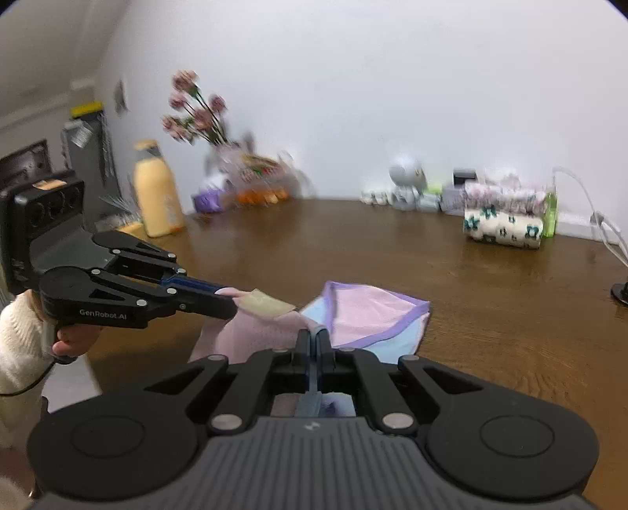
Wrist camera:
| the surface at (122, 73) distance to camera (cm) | 166.0 |
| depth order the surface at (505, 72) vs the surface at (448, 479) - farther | surface at (505, 72) |
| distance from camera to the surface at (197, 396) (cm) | 6.5 |
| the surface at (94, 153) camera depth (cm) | 238.1 |
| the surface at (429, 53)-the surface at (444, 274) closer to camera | surface at (444, 274) |
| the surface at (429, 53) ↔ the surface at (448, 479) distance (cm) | 78.1 |
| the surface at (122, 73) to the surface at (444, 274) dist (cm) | 276.7 |
